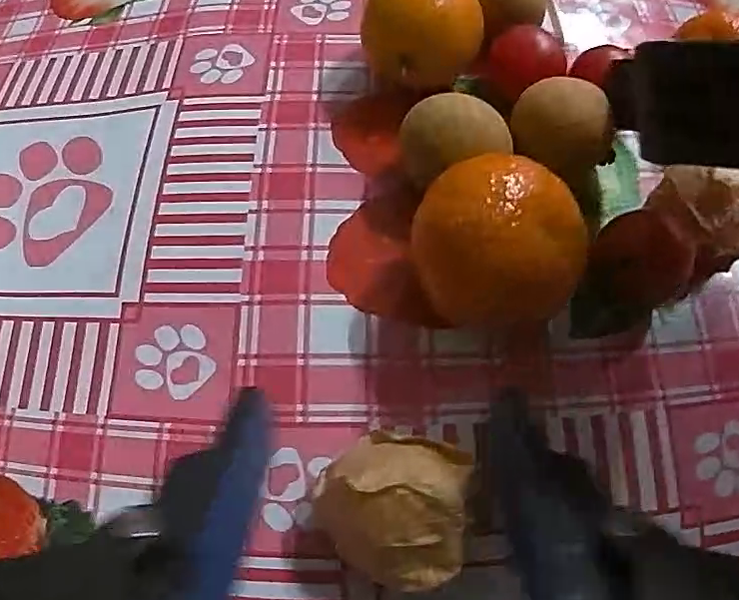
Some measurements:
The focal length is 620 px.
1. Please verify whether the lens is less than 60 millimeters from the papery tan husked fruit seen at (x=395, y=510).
No.
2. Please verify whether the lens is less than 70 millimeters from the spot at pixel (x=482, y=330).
No.
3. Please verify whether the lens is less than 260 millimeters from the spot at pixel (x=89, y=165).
Yes.
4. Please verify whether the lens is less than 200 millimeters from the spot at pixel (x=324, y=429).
Yes.
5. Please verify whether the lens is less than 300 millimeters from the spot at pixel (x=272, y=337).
Yes.
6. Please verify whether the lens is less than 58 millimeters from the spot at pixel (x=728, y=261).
No.
